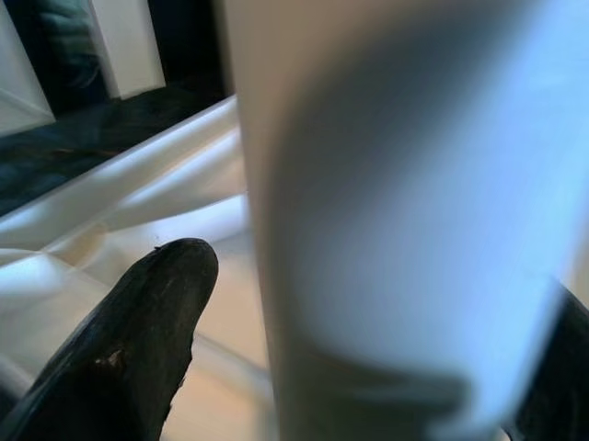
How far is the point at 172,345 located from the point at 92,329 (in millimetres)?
16

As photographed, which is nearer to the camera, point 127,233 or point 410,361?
point 410,361

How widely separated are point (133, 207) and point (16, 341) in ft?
0.370

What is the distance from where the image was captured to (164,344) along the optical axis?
69mm

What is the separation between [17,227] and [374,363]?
251mm

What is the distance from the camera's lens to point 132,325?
6.3 cm

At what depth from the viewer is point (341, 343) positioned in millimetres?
65

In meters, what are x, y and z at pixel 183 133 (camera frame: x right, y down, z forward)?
(-0.100, -0.076, 0.338)

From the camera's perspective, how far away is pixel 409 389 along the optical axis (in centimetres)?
6.1

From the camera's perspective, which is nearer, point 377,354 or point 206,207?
point 377,354

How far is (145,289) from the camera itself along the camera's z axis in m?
0.069

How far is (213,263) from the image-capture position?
0.098 m

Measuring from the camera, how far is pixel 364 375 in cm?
6.3

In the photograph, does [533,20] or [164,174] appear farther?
[164,174]

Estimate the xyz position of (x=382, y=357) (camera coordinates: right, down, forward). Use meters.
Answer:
(0.015, 0.024, 0.062)

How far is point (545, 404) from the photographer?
58 millimetres

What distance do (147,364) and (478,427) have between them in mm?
57

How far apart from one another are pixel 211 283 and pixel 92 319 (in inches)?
1.30

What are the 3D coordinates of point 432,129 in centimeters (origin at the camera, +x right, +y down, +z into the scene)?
(2.2, -1.4, 5.8)

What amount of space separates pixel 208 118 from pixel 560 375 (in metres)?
0.353

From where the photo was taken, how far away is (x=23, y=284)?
0.202 metres
